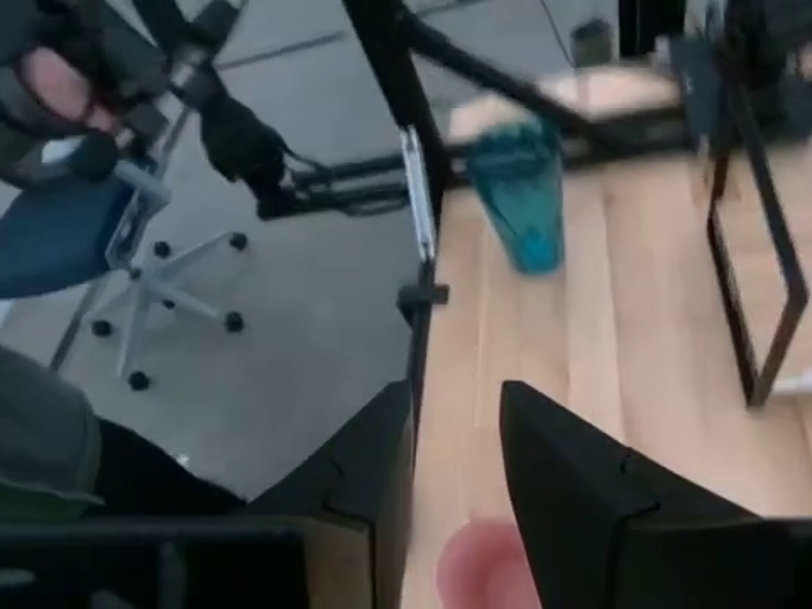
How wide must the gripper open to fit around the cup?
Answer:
Maybe 3.0 in.
